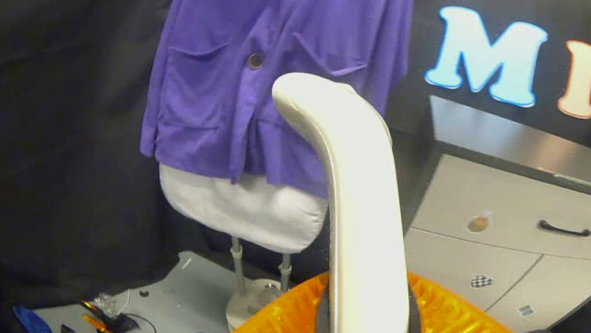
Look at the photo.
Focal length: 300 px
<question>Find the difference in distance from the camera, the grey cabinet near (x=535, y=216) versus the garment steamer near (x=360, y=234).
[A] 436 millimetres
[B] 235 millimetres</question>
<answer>[B]</answer>
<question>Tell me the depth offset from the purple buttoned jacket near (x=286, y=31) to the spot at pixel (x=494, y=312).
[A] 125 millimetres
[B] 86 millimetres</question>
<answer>[A]</answer>
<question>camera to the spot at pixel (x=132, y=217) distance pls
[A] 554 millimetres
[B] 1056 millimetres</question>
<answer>[B]</answer>
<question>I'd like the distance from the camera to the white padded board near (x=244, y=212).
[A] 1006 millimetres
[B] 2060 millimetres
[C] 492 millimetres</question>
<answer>[C]</answer>
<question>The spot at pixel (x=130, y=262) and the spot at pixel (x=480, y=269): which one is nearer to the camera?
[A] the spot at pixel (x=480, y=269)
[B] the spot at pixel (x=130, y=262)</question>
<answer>[A]</answer>
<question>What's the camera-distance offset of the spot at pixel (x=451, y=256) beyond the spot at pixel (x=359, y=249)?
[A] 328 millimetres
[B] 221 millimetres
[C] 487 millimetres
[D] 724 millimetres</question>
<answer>[A]</answer>
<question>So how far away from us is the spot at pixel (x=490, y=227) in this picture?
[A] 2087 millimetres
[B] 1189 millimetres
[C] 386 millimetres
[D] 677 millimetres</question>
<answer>[C]</answer>
